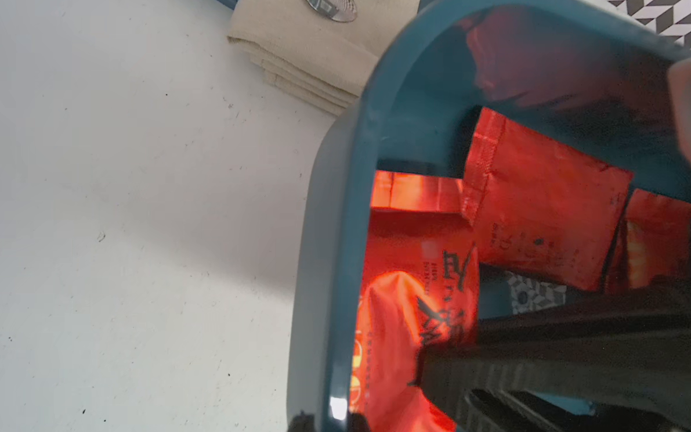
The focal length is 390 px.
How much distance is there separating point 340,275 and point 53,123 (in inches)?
10.41

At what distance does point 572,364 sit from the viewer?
0.116m

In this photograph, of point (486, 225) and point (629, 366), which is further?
point (486, 225)

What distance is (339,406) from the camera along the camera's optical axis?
3.22 inches

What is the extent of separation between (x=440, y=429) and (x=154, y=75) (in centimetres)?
27.8

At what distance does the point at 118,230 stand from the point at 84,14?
0.159 metres

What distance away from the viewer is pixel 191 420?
24.5 centimetres

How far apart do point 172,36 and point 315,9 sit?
12.4 cm

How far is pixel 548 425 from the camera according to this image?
13.7 cm

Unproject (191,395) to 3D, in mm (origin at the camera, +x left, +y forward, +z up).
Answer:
(100, 247, -108)

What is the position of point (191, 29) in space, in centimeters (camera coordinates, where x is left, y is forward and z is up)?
(12.7, 29.6, 14.3)

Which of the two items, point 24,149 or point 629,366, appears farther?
point 24,149

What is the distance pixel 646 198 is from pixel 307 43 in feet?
0.757

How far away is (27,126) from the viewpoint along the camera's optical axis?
0.234m

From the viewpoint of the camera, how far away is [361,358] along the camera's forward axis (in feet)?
0.472

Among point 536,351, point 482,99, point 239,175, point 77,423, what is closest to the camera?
point 536,351

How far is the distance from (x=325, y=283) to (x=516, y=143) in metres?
0.121

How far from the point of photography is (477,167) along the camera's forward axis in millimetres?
171

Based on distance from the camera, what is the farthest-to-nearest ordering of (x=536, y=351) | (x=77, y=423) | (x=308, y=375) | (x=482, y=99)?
(x=77, y=423)
(x=482, y=99)
(x=536, y=351)
(x=308, y=375)

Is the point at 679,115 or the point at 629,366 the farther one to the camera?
the point at 679,115

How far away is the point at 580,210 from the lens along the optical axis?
194 millimetres

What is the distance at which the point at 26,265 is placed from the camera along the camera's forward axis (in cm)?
22.1

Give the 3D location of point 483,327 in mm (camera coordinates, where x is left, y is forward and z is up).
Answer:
(-48, 152, -37)
